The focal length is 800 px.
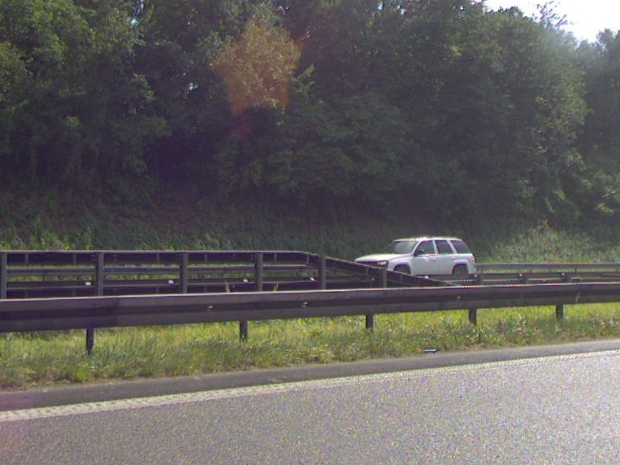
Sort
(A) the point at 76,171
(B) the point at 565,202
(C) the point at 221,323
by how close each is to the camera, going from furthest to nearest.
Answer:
(B) the point at 565,202, (A) the point at 76,171, (C) the point at 221,323

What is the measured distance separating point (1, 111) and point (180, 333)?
2908cm

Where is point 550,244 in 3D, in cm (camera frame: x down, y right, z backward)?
(72, 1524, -5579)

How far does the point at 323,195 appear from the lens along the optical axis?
153ft

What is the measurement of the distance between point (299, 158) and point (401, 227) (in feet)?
23.9

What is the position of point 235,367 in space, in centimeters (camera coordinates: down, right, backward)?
(135, -79, -838)

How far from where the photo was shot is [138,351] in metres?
7.86

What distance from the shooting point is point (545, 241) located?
5531 cm

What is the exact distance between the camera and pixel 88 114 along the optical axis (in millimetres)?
38560

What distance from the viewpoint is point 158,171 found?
43249mm

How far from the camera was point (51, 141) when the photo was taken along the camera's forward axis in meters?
37.8

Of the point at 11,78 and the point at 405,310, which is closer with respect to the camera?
the point at 405,310

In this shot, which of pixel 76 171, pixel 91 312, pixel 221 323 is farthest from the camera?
pixel 76 171

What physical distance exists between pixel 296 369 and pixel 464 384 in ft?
6.80

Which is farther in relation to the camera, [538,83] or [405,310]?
[538,83]

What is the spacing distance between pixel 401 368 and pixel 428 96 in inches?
1752

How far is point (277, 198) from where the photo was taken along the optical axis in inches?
1784

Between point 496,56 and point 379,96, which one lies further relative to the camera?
point 496,56

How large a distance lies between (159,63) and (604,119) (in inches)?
1822

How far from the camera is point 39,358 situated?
7.15 m

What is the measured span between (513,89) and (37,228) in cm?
3518

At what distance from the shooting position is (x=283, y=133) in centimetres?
4321

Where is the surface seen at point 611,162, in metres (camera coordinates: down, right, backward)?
(-5.16, 22.54, -66.44)
